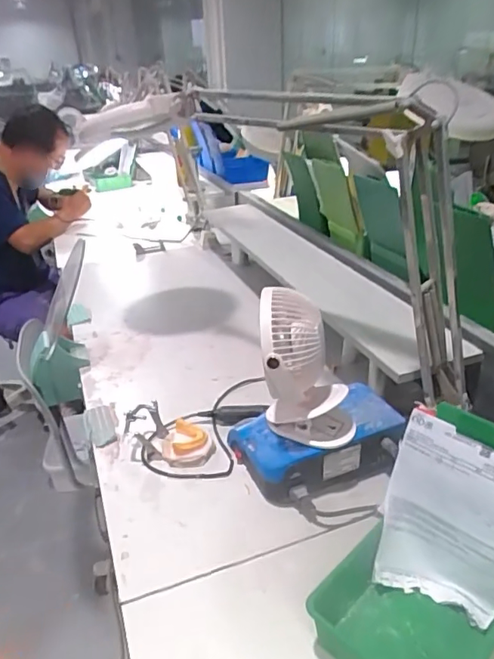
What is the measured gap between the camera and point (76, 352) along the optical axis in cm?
107.1

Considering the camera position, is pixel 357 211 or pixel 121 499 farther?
pixel 357 211

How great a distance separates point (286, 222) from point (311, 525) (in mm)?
885

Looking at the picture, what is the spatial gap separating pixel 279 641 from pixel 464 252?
554 mm

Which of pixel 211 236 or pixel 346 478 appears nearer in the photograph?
pixel 346 478

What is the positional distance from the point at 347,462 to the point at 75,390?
593 millimetres

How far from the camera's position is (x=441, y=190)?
62.9cm

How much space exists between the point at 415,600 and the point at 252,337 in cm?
64.1

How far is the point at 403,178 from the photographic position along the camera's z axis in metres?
0.604

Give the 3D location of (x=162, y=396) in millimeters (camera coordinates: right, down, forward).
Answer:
(-157, 124, 972)

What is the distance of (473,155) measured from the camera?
1.238 meters

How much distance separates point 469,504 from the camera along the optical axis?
0.557 meters

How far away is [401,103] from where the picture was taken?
582 mm

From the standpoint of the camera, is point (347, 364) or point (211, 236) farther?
point (211, 236)

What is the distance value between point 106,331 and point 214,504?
672mm

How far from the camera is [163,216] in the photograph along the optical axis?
206.3 centimetres

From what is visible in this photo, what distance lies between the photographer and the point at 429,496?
0.586 metres

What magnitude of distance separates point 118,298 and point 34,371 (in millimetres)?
688

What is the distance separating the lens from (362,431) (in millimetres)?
717

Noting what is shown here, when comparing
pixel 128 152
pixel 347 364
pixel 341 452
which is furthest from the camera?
pixel 128 152

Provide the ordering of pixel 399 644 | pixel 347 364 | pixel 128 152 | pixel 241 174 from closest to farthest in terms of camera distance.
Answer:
pixel 399 644 → pixel 347 364 → pixel 241 174 → pixel 128 152

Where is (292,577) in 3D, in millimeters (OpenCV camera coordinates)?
(54, 291, 614)

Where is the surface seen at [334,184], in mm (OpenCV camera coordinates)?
(191, -313, 1131)
